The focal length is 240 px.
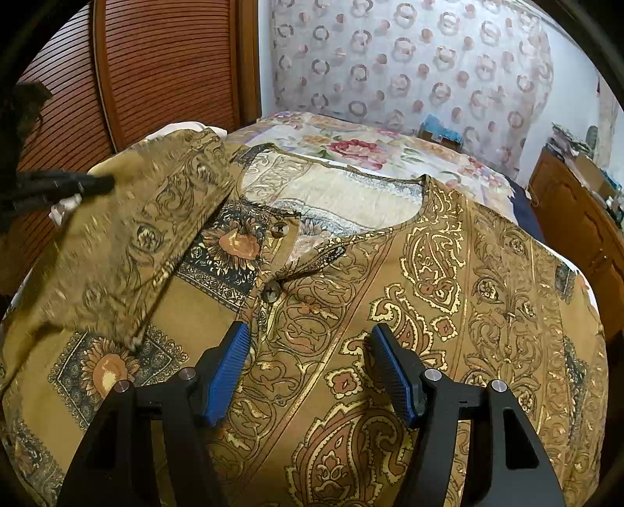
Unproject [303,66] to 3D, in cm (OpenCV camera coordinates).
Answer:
(-6.9, -161.1, 146.1)

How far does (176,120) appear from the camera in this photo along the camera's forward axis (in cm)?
72.6

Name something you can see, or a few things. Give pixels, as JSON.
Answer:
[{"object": "wooden slatted wall", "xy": [156, 70]}]

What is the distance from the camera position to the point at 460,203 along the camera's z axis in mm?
206

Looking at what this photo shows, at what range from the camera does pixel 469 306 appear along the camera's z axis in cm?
13.9

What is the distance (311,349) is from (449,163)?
1.13m

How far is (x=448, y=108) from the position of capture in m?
1.28

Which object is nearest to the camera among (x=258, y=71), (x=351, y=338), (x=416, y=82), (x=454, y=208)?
(x=351, y=338)

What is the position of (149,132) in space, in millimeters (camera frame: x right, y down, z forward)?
(-591, -481, 630)

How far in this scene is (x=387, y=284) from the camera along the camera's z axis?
150mm

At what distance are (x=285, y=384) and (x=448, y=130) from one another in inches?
75.98

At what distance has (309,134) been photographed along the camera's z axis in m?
1.01

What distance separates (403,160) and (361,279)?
35.87 inches

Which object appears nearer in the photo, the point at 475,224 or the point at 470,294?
the point at 470,294

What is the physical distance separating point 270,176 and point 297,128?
0.99 metres

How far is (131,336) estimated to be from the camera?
0.12 m

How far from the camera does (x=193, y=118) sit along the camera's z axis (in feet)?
2.63

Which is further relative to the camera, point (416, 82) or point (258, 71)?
point (258, 71)
